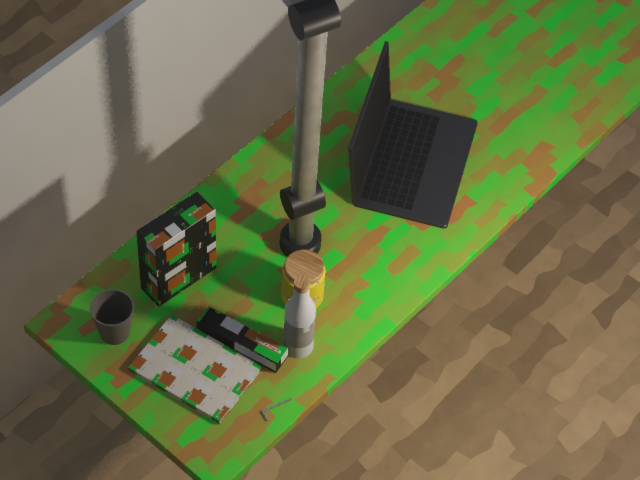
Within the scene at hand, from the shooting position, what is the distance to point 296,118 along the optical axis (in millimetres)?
3197

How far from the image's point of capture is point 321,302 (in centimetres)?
347.4

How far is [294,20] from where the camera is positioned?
2974mm

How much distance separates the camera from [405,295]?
137.78 inches

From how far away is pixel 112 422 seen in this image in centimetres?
399.8

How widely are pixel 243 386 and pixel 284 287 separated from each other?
22.1 cm

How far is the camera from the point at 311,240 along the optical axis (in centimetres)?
352.6

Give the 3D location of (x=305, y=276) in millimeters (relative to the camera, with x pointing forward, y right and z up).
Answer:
(3238, -27, -69)

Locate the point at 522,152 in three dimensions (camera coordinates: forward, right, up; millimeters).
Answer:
(3726, 441, 191)

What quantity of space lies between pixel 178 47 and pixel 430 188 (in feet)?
2.005

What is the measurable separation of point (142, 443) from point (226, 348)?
0.669 m

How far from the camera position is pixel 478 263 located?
14.104ft

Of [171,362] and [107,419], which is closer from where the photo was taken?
[171,362]

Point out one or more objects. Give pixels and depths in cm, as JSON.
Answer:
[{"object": "laptop", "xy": [407, 155], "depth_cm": 369.2}, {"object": "cup", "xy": [112, 315], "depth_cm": 342.2}]

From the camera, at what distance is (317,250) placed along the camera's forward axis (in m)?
3.534

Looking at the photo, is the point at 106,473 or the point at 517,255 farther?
the point at 517,255

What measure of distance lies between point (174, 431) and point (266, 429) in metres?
0.177

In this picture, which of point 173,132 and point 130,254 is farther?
point 173,132
